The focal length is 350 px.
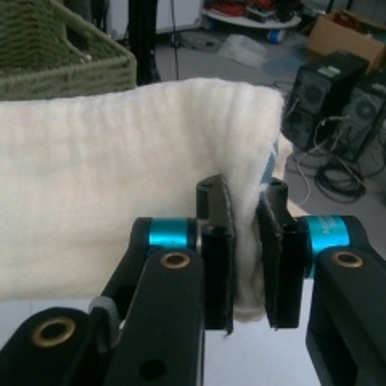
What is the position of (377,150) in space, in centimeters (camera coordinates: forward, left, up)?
(174.5, -93.7, 21.7)

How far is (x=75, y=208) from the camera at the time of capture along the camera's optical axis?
5.54 inches

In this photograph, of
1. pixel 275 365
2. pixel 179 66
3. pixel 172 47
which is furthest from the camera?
pixel 172 47

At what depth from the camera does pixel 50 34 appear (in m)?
0.48

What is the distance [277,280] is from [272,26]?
9.299 ft

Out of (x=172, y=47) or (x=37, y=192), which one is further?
(x=172, y=47)

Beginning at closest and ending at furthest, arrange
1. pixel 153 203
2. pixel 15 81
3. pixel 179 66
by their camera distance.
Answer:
pixel 153 203
pixel 15 81
pixel 179 66

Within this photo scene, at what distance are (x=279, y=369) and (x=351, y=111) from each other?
4.834ft

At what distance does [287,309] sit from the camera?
0.261ft

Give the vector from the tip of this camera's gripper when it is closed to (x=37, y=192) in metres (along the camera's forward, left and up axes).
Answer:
(0.029, 0.074, 0.007)

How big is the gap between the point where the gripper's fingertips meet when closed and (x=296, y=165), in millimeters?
1525

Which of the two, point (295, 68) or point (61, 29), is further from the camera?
point (295, 68)

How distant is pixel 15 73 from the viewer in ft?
1.71

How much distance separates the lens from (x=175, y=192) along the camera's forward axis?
136 millimetres

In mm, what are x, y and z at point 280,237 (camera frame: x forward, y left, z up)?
(76, -19, -10)

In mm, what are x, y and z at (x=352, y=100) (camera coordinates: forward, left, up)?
(1481, -690, 398)

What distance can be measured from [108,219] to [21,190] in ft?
0.12

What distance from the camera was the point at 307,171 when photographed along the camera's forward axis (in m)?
1.54

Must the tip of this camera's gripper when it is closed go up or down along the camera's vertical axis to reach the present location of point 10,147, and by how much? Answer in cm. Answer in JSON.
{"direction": "up", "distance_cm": 2.6}

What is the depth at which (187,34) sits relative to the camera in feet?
8.24

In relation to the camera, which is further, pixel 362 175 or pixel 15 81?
pixel 362 175

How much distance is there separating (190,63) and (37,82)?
2.02 metres

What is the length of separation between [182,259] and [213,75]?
7.194ft

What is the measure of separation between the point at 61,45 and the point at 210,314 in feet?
1.59

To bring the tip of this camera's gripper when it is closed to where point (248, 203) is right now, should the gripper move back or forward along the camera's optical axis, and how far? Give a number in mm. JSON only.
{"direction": "back", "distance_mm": 17}

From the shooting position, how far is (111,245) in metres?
0.14

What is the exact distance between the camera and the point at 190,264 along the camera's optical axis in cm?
6.7
